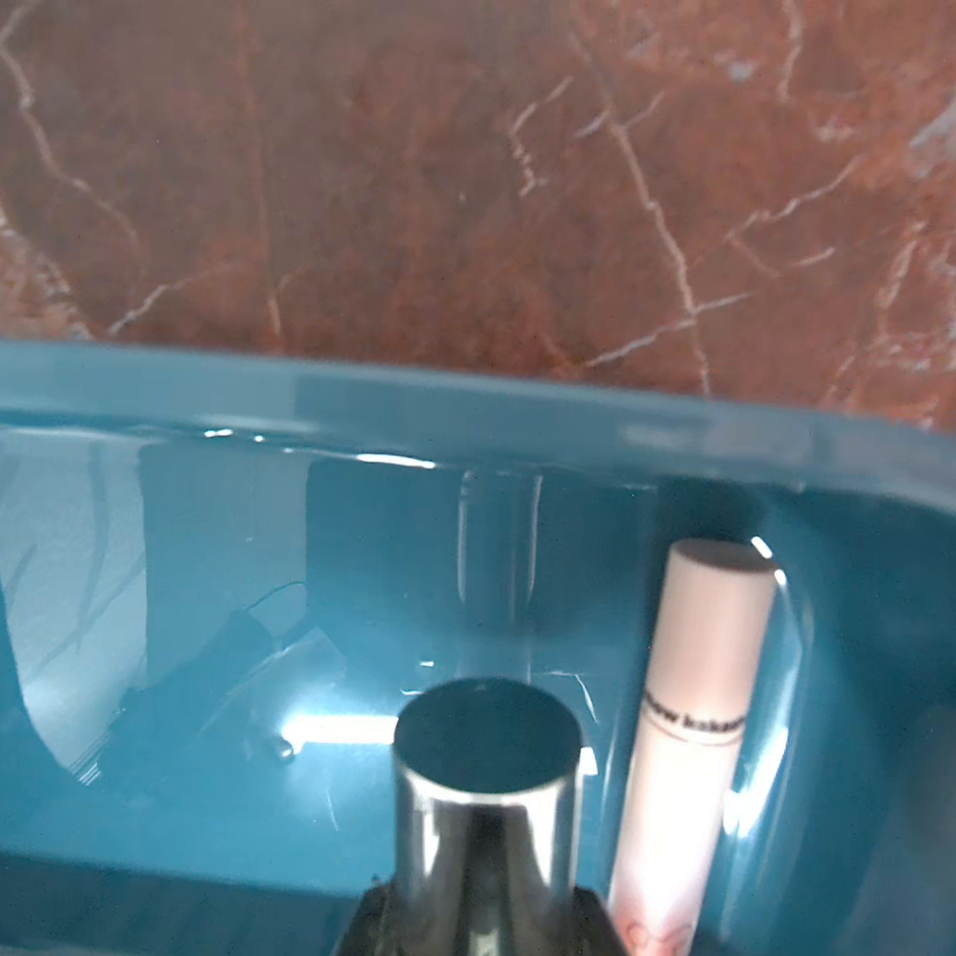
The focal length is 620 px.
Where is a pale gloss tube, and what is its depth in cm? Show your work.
Position in the image: (720, 586)
Endpoints: (632, 758), (731, 778)
Apparent span = sqrt((731 - 632)^2 + (778 - 758)^2) = 101 px
Physical span: about 1.8 cm
Depth = focal length * physical span / apparent span = 620 * 1.8 / 101 = 11.0 cm
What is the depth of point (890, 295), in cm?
10.8
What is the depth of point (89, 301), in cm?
11.7
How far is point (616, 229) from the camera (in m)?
0.108
